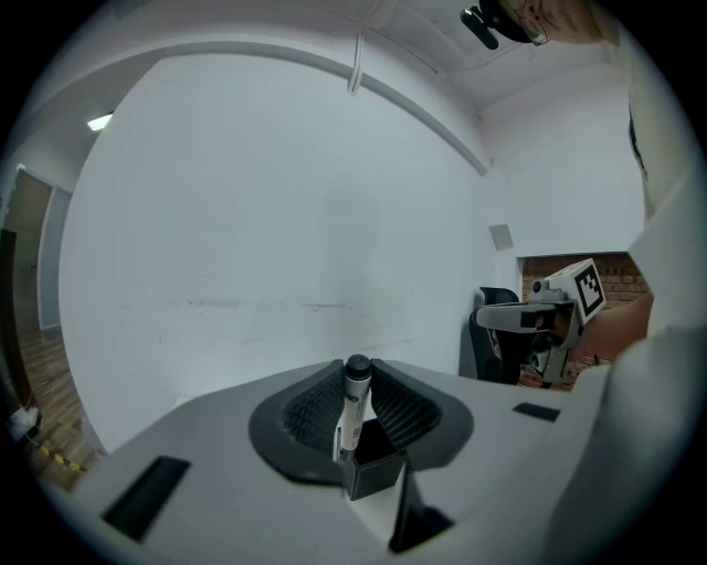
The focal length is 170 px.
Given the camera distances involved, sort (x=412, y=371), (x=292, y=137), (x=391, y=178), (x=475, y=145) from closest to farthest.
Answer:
(x=412, y=371)
(x=292, y=137)
(x=391, y=178)
(x=475, y=145)

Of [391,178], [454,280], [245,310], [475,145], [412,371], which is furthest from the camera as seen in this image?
[475,145]

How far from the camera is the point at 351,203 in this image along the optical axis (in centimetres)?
52.7

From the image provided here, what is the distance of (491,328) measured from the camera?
0.180 m

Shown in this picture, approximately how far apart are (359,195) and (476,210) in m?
0.983

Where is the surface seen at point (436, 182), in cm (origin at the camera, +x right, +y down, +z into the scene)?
(43.9, -51.9, 75.9)

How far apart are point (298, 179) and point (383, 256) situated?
37.8 centimetres

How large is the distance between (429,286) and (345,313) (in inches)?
16.20

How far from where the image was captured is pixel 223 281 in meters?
0.361

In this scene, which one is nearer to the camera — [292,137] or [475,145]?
[292,137]

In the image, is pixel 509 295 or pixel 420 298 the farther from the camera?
pixel 509 295

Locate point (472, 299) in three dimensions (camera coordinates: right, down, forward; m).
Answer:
(0.729, 0.122, 0.902)

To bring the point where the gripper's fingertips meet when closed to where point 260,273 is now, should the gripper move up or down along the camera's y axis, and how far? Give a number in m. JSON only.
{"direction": "up", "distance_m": 0.071}

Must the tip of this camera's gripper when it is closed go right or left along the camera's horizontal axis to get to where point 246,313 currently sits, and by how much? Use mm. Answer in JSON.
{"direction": "left", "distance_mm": 288}

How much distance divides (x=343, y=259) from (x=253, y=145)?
1.512 feet

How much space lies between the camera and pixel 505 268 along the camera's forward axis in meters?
1.099

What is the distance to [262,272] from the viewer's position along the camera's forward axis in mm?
407

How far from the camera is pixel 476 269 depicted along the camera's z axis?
937 millimetres

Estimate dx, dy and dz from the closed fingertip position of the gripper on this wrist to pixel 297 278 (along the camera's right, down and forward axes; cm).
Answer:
(-16.5, -5.7, 33.9)

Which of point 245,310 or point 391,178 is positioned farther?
point 391,178

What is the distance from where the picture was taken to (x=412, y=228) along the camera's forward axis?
654 millimetres

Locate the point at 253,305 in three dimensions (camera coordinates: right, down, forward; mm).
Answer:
(-263, 66, 395)

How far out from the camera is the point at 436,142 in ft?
2.640

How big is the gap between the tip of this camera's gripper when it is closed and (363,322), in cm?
44.4

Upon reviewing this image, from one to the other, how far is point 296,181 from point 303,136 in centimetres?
18.9

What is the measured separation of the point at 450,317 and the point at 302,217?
0.814 meters

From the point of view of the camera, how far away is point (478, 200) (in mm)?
1020
